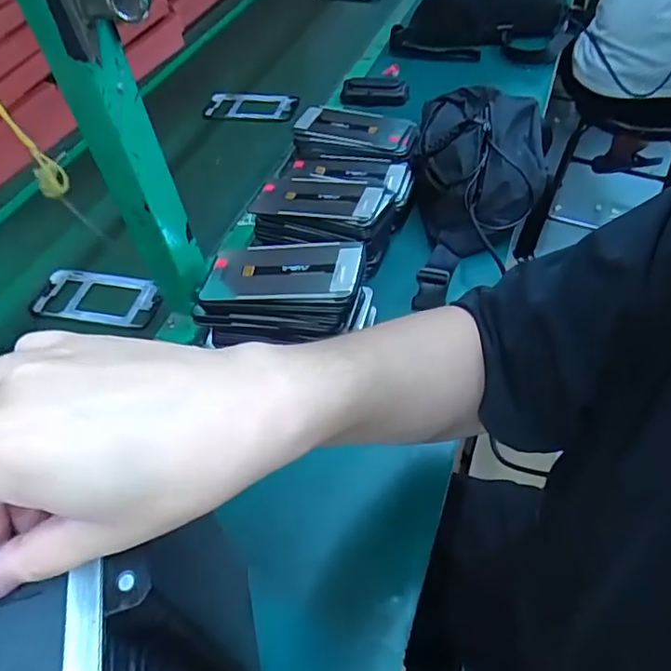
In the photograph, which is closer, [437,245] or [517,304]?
[517,304]

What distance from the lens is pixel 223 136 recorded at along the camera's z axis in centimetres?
90.8

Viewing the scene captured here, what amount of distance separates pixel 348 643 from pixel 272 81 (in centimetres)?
115.7

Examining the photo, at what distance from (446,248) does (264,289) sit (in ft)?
0.803

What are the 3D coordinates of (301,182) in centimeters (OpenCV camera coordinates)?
(-4.3, -19.1, 68.4)

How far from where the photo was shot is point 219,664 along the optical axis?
0.397 metres

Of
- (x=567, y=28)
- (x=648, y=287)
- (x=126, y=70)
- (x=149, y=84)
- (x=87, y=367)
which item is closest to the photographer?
(x=87, y=367)

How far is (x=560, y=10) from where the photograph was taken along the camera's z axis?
98.8cm

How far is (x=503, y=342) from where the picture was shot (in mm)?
340

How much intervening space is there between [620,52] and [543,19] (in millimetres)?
354

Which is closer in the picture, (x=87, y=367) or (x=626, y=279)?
(x=87, y=367)

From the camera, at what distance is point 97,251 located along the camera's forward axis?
769mm

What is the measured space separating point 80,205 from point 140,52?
19.25 inches

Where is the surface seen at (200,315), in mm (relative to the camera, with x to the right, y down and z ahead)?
(-136, -21, 558)

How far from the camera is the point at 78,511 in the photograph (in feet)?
0.624

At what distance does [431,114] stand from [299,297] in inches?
15.50

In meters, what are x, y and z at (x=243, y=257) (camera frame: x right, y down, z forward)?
(-0.093, -0.079, 0.554)

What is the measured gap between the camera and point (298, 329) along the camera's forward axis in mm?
528

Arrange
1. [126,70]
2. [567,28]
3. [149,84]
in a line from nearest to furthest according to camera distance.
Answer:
[126,70], [567,28], [149,84]

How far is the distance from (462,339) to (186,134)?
2.436 ft

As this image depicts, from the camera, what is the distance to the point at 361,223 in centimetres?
61.0

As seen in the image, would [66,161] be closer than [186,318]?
No

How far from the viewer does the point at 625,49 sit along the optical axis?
121.9cm
